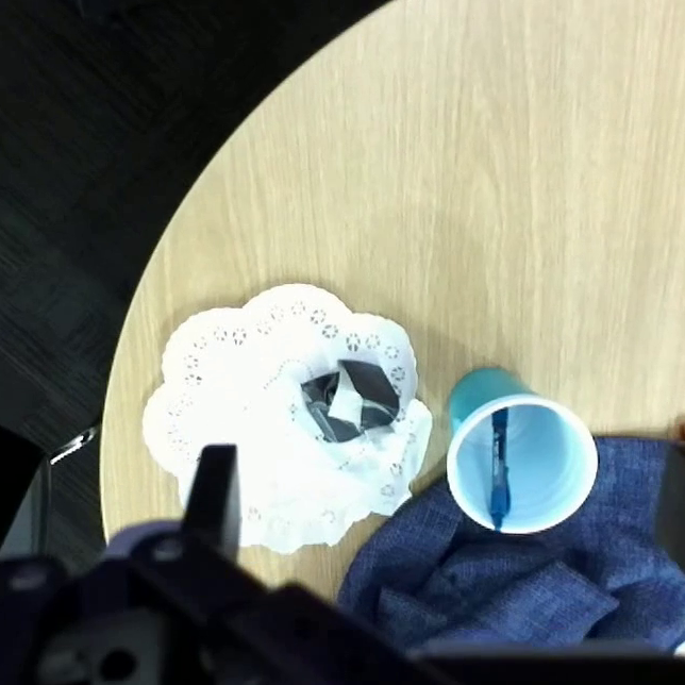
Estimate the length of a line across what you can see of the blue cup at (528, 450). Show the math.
True span ≈ 9.4 cm
Endpoints: (448, 450), (595, 450)
Span in pixels = 595 − 448 = 147 px
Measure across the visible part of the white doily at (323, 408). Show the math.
True span ≈ 21.9 cm
Endpoints: (160, 463), (416, 378)
Span in pixels = √((416 − 160)² + (463 − 378)²) = 270 px
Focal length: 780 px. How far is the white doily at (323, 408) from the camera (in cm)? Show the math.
Depth = focal length × true span ÷ span in pixels = 780 × 21.9 ÷ 270 = 63.3 cm
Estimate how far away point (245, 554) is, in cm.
66.2
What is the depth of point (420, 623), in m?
0.612
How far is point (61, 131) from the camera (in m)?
1.269
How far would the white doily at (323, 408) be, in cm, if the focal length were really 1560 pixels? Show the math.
Depth = focal length × true span ÷ span in pixels = 1560 × 21.9 ÷ 270 = 126.5 cm
